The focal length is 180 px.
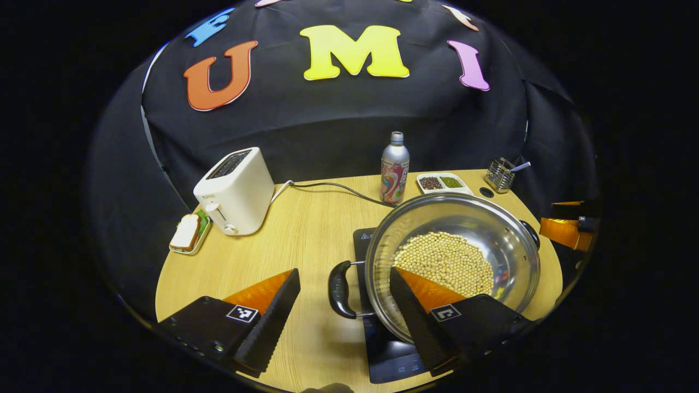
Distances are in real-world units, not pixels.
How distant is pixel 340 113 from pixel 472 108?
21.08 inches

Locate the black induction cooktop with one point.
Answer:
(393, 361)

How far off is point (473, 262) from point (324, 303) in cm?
25.1

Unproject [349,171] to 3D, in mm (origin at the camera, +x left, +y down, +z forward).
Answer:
(-5, -115, 622)

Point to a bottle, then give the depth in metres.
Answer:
(394, 169), 0.345 metres

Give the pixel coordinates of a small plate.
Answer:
[198, 244]

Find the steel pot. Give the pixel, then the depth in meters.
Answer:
[464,212], 0.238 meters

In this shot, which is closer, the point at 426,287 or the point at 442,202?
the point at 426,287

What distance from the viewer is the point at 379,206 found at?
1.341 ft

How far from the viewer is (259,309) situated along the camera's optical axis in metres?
0.076

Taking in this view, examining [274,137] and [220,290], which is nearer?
[220,290]

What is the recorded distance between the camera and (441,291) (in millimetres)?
98

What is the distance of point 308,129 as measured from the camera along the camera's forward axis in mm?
512

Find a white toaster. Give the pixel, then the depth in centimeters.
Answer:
(235,189), 29.3 centimeters

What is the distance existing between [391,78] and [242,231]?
645mm

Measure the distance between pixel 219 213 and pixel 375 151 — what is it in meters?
0.519

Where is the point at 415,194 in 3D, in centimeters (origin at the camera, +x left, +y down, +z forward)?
(-17.3, -1.5, 42.7)

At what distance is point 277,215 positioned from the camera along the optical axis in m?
0.410

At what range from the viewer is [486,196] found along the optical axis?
394 mm

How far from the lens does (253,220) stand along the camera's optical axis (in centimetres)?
34.8

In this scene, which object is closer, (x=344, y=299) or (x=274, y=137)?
(x=344, y=299)

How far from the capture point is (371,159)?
601mm
